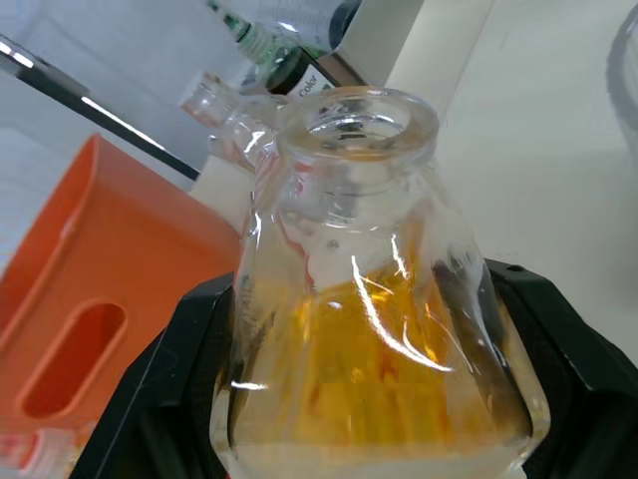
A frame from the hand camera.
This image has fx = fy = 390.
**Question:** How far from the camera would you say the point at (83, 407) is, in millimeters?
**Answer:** 214

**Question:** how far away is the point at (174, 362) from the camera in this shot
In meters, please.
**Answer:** 0.064

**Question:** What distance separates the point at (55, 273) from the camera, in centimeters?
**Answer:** 19.4

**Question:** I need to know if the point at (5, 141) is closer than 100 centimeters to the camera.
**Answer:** yes

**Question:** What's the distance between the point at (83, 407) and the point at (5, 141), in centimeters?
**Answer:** 40.0

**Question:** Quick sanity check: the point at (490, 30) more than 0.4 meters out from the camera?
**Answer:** no

